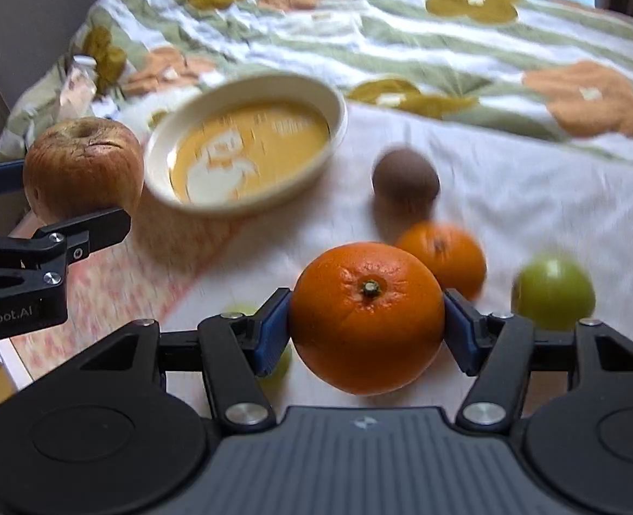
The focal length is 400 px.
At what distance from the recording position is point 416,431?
0.06m

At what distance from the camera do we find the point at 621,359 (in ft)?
0.22

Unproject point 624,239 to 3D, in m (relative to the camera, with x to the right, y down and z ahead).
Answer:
(0.237, -0.006, 0.248)

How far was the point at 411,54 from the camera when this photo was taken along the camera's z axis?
788 millimetres

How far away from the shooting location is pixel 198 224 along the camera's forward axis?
338 mm

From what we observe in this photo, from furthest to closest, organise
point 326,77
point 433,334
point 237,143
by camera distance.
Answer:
point 326,77
point 237,143
point 433,334

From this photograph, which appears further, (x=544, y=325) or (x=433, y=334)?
(x=544, y=325)

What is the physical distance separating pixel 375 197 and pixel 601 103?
1.982 feet

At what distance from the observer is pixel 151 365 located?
7.6cm

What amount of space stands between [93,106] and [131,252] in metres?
0.81

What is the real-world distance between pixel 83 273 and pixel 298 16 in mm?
982

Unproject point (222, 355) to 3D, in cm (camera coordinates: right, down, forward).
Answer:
(-2.0, 2.1, 8.3)

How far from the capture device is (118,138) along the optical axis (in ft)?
0.59

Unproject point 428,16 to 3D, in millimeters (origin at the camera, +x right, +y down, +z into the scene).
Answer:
(277, -611, 869)

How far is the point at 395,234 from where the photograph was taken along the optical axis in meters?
0.30

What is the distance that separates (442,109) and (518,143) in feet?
1.09

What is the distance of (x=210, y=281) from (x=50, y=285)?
185 millimetres

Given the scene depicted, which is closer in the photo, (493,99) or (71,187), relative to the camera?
(71,187)

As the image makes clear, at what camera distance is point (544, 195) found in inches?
11.25

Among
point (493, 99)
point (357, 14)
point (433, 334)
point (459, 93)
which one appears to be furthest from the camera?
point (357, 14)

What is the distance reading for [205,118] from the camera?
0.41 m

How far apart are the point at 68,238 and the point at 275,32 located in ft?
3.31
